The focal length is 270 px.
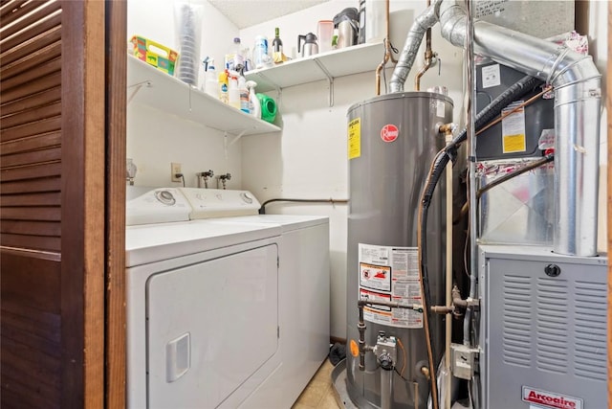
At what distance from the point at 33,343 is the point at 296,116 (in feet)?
6.63

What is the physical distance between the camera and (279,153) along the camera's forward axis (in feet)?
7.59

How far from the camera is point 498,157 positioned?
1185 millimetres

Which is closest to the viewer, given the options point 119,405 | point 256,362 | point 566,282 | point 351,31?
point 119,405

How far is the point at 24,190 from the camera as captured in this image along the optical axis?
641 mm

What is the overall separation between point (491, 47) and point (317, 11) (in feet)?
4.96

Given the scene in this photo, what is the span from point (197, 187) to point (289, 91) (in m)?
1.11

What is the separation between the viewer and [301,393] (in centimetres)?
159

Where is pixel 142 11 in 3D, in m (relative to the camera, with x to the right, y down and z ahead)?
(-0.98, -1.16, 1.62)

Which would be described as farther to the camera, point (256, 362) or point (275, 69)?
point (275, 69)

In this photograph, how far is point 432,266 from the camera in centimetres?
132

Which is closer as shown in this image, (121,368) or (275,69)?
(121,368)

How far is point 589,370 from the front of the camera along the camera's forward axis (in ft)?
2.67

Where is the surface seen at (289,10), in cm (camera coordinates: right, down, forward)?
(-14, -159, 221)

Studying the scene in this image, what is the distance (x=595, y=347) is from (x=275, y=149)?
210cm

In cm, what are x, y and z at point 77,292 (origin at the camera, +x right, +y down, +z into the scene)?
(-46, 18, 54)

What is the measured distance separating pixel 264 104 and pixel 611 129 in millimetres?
2014

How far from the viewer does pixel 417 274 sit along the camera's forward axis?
4.21 ft

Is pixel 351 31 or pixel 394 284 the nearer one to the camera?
pixel 394 284

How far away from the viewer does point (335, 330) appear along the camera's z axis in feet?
6.91

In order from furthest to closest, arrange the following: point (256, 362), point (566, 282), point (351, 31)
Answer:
point (351, 31)
point (256, 362)
point (566, 282)

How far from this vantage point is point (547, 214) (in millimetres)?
1064

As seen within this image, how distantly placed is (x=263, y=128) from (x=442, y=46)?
4.55 feet
